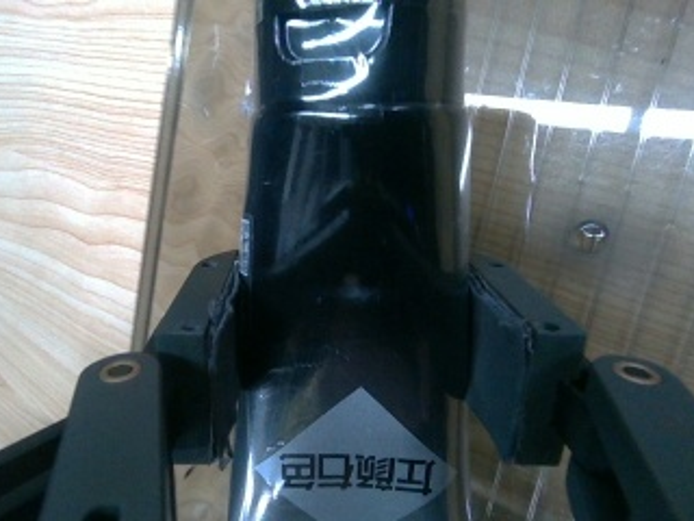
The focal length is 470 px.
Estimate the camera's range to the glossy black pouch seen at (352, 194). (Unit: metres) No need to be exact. 0.08 metres or so.
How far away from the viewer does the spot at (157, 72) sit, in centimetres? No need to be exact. 19 centimetres.
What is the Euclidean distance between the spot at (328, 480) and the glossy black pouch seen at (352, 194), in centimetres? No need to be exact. Looks like 5 centimetres.
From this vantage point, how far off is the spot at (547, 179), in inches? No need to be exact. Somewhere near 5 inches.
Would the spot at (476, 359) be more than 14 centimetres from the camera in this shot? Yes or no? no
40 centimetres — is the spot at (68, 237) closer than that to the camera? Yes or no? yes
